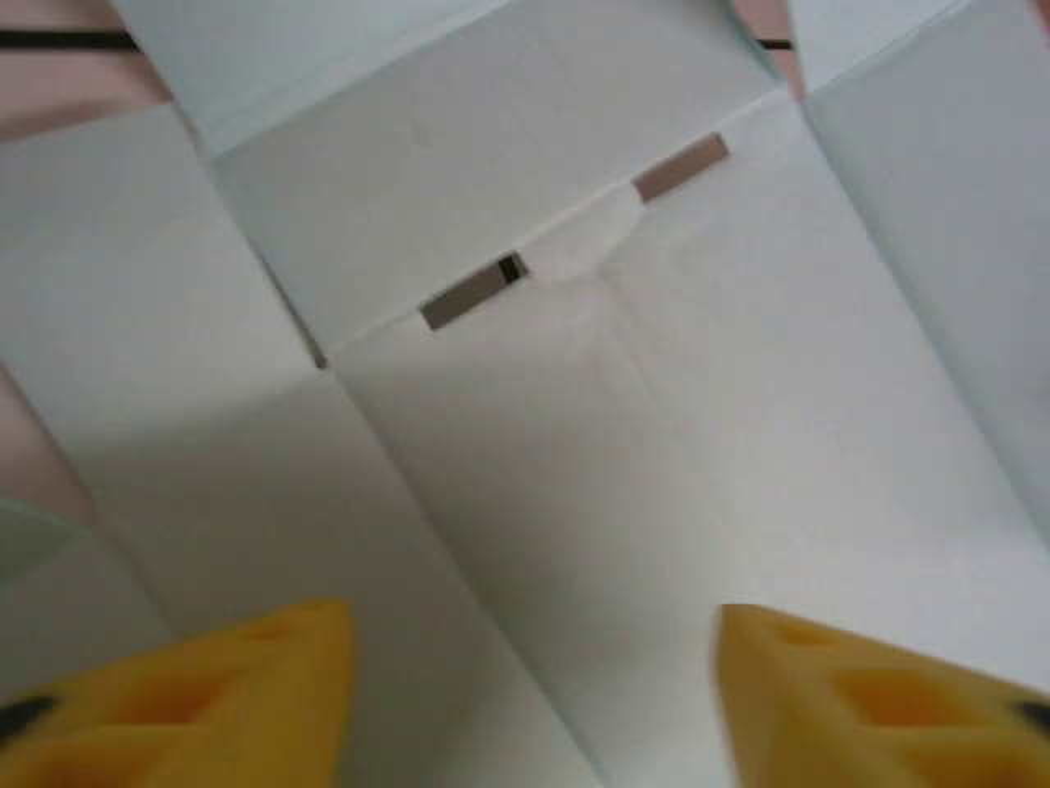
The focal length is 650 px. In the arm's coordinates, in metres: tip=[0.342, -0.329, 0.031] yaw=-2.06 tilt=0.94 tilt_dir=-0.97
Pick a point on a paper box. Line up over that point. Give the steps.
Paper box: pixel (542, 516)
Spot straight below the gripper: (460, 632)
Gap right in the picture ~ 0.014 m
Gap up in the picture ~ 0.021 m
Picture right, in the arm's axes = (cos(yaw), sin(yaw)) = (cos(-2.06), sin(-2.06)) = (-0.470, -0.883)
Picture up, in the arm's axes = (-sin(yaw), cos(yaw)) = (0.883, -0.470)
Move = gap right * picture right + gap up * picture up = 0.014 * (-0.470, -0.883) + 0.021 * (0.883, -0.470) = (0.012, -0.022) m
New position = tip + move = (0.342, -0.329) + (0.012, -0.022) = (0.354, -0.351) m
Distance to move = sqrt(0.012**2 + (-0.022)**2) = 0.025 m
Lined up before moving (within 0.02 m)? 0.025 >= 0.02, so no
